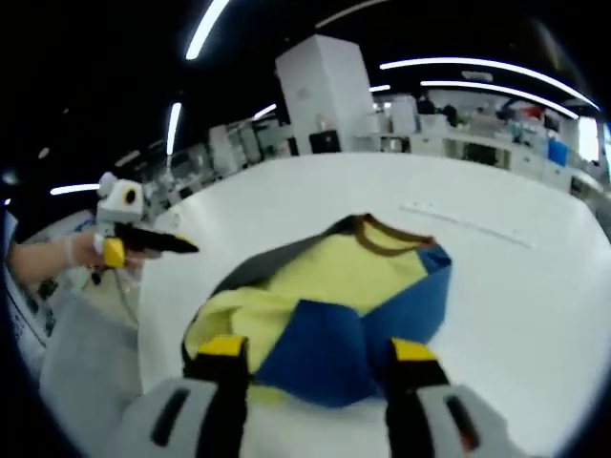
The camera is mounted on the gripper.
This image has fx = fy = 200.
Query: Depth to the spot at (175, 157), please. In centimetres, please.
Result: 412.0 centimetres.
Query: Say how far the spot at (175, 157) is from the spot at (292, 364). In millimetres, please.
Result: 6086 millimetres
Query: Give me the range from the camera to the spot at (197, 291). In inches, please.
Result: Its depth is about 12.2 inches.
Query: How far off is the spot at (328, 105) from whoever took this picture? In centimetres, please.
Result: 221.9 centimetres, roughly.
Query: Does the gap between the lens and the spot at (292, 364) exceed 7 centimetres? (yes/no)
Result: yes
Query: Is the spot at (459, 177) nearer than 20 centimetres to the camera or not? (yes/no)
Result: no
